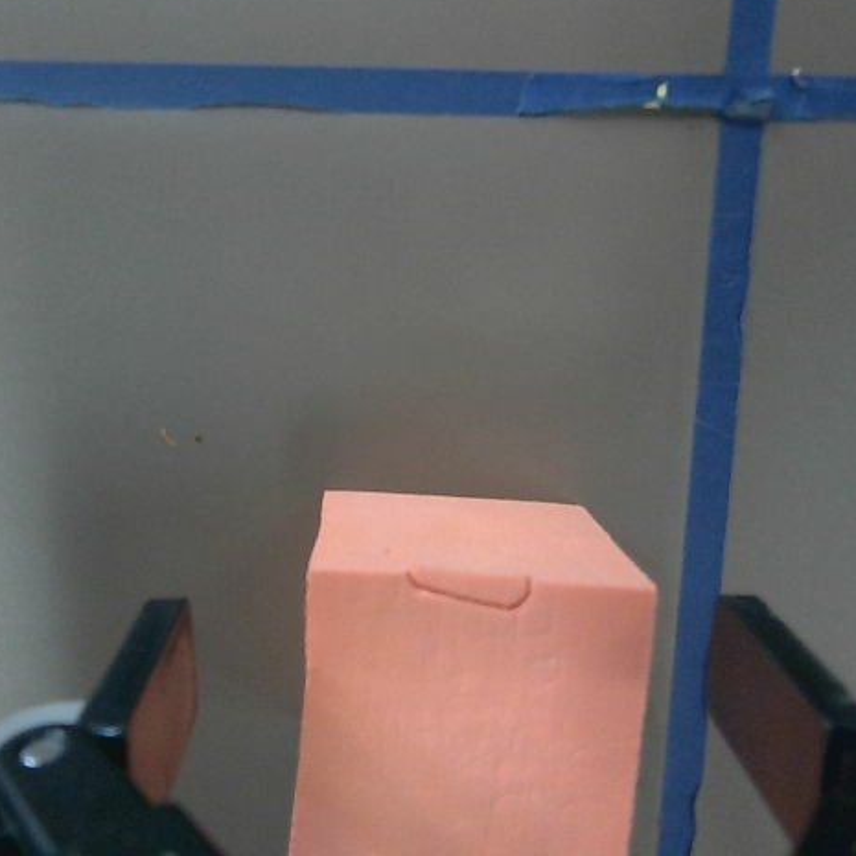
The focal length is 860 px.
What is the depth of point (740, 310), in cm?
19.6
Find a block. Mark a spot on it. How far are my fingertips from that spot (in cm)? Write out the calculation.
Where the fingertips would meet: pixel (448, 620), depth ~ 15.9 cm
Block: pixel (479, 630), depth ~ 14.5 cm
Forward = object depth - fingertip depth = 14.5 - 15.9 = -1.4 cm
Right of the fingertips ~ 0.4 cm
Down from the fingertips ~ -0.2 cm
Straight-line distance = sqrt(forward**2 + right**2 + down**2) = sqrt((-1.4)**2 + 0.4**2 + (-0.2)**2) = 1.5 cm
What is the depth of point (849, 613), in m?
0.206
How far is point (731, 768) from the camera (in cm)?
21.2
